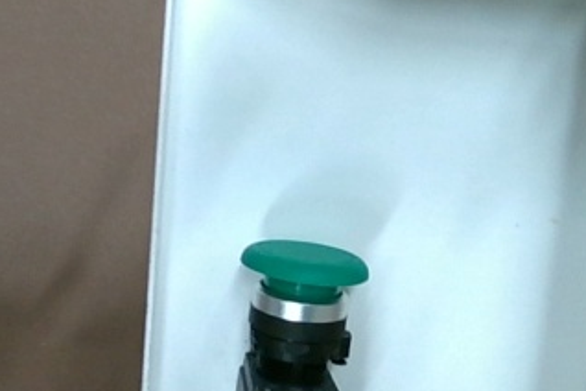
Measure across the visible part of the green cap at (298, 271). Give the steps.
Actual span ~ 3.5 cm
Edges: (244, 264), (364, 281)
Span in pixels = sqrt((364 - 244)**2 + (281 - 264)**2) = 121 px
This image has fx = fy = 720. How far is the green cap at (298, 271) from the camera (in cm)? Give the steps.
Depth = focal length * actual span / span in pixels = 720 * 3.5 / 121 = 20.8 cm
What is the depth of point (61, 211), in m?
0.315
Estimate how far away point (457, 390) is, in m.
0.242
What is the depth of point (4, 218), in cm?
31.4
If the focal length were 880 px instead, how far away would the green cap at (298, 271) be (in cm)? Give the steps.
Depth = focal length * actual span / span in pixels = 880 * 3.5 / 121 = 25.5 cm
